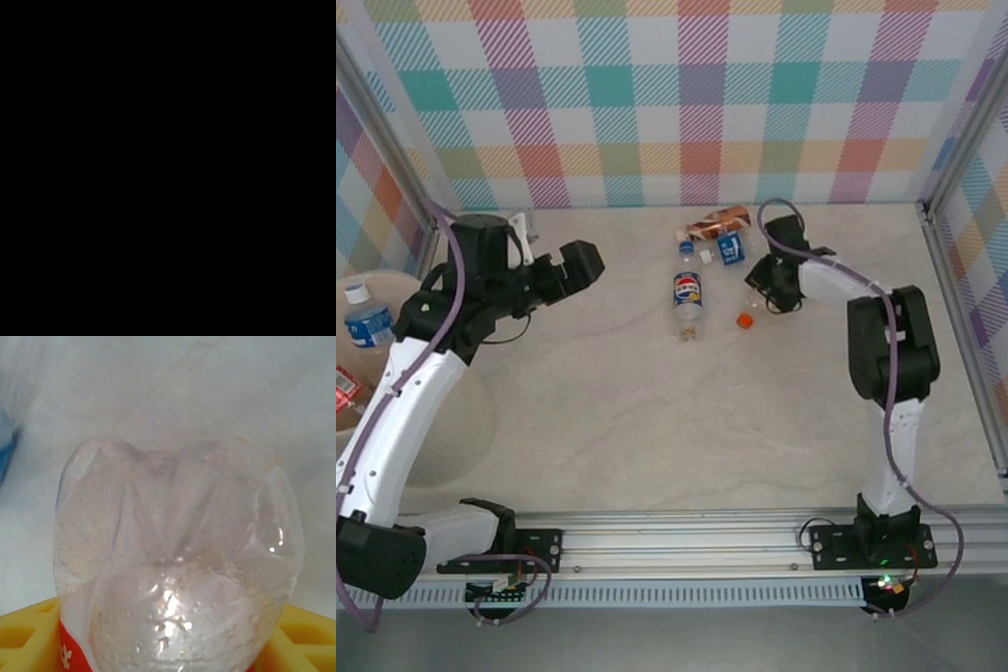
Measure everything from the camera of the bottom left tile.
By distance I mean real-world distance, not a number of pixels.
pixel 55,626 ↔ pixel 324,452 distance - 10 centimetres
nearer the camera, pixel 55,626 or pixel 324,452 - pixel 55,626
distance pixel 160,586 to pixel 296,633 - 4 centimetres
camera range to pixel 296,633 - 7 centimetres
